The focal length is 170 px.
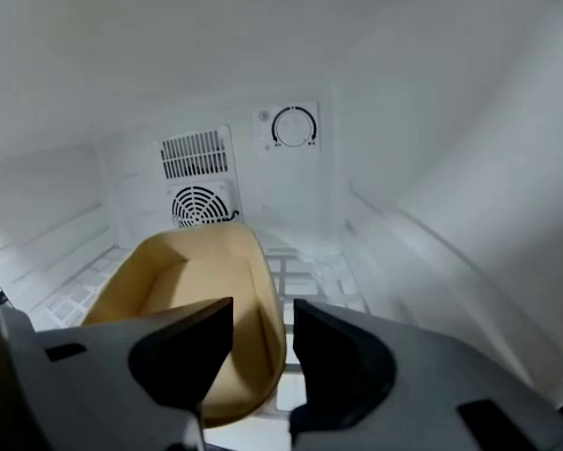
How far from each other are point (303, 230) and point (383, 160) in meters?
0.13

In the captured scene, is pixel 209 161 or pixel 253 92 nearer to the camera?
pixel 253 92

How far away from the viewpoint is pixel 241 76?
0.13m

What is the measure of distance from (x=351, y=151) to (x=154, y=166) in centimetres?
23.3

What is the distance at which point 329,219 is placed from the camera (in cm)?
20.4

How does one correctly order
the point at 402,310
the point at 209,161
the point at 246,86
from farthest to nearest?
the point at 209,161 → the point at 246,86 → the point at 402,310

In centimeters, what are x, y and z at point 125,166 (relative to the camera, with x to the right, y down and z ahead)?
(-22.1, -8.3, 18.4)

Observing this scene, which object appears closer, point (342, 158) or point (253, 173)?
point (342, 158)

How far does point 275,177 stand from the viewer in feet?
0.62

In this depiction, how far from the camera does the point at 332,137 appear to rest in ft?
0.53

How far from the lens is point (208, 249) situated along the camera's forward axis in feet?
0.48

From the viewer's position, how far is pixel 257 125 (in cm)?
16.4

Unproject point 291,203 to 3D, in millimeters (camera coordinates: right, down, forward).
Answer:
(11, -26, 200)

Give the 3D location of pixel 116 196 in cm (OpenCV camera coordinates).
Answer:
(-25.9, -4.4, 20.3)

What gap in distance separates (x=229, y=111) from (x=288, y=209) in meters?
0.13

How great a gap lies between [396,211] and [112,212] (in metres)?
0.36

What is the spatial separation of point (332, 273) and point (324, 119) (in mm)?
161

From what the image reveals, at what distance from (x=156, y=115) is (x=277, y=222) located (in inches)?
7.74

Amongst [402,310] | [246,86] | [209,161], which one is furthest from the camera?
[209,161]

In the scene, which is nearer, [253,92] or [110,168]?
[253,92]

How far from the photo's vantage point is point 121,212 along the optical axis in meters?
0.21

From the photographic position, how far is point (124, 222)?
223 mm

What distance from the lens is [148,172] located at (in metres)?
0.19
